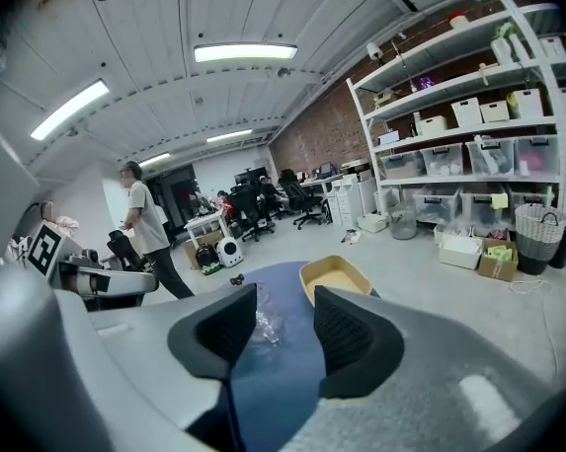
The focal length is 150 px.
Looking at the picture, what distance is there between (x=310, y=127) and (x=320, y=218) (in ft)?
7.237

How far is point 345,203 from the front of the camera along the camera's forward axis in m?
2.062

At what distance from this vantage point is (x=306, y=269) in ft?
1.196

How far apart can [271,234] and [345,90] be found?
3.023 meters

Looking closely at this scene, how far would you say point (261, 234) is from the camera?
10.272 ft

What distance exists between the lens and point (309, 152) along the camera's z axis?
350.2 centimetres

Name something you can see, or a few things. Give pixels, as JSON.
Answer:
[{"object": "blue tabletop", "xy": [275, 382]}, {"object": "clear glass cup", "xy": [266, 327]}]

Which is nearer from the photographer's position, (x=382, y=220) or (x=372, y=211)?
(x=382, y=220)

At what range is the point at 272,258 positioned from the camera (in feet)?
6.611

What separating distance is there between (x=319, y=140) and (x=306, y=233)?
2.178m

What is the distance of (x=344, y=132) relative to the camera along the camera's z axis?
7.832 ft

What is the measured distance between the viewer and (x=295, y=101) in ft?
9.994

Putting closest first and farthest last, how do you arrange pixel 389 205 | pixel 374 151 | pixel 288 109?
pixel 374 151 → pixel 389 205 → pixel 288 109

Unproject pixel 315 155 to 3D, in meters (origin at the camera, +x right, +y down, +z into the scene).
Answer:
(0.797, -1.710, 3.354)

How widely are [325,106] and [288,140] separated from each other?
5.872 ft

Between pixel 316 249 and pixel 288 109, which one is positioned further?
pixel 288 109

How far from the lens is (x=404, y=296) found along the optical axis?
0.832 metres

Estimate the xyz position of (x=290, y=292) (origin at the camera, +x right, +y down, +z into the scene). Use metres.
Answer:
(0.020, 0.167, 0.361)
